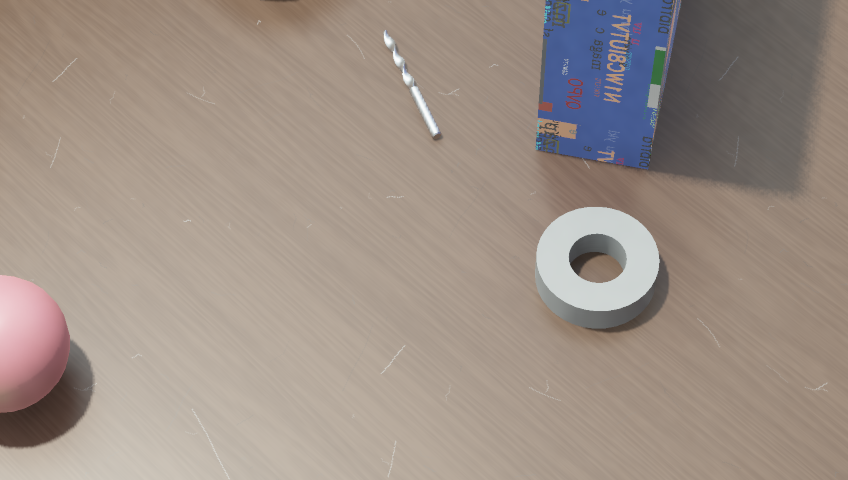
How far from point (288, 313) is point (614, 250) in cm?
18.5

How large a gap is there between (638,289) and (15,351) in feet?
1.099

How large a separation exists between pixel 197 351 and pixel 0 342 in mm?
119

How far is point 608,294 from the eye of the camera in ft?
3.737

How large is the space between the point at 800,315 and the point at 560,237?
0.139 meters

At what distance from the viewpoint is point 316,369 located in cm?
113.7

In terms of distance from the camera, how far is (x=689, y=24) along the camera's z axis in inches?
49.69

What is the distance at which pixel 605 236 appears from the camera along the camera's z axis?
1161mm

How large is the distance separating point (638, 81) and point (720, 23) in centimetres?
14.6

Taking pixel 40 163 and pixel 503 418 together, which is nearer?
pixel 503 418

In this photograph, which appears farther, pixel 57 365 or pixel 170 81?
pixel 170 81

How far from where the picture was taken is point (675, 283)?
3.821ft

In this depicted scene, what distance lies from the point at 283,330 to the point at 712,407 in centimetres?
23.7

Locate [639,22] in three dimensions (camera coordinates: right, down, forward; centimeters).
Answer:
(11.3, -11.4, 109.5)

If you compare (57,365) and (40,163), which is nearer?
(57,365)

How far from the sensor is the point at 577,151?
3.954 feet

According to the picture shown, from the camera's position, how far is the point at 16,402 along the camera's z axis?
3.570 feet

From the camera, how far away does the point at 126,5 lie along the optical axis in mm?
1273

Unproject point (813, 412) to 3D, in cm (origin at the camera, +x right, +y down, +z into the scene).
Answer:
(20.9, 9.3, 112.1)

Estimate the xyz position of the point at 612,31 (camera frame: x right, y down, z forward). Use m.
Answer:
(0.100, -0.110, 1.107)

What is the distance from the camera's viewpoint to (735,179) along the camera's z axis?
3.943 feet
